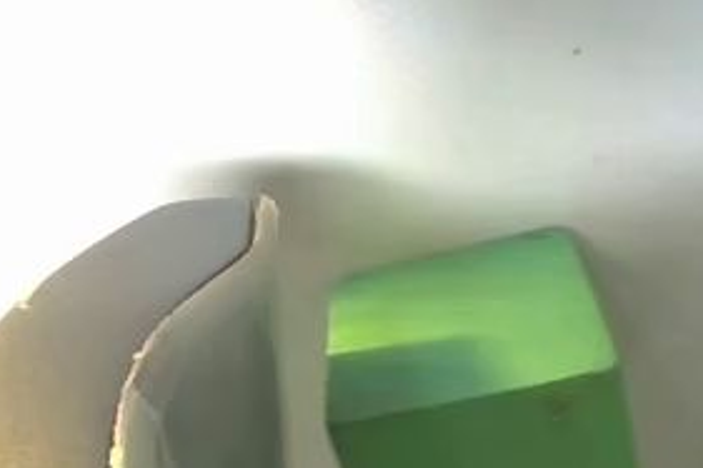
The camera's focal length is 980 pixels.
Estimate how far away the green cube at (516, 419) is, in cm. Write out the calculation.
Real span ≈ 3.5 cm
Endpoints: (338, 453), (623, 399)
Span in the image = √((623 − 338)² + (453 − 399)²) = 290 px
Distance = focal length × real span / span in the image = 980 × 3.5 / 290 = 11.8 cm
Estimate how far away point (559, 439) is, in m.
0.12
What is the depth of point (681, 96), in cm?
13.9
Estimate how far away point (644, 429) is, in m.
0.17
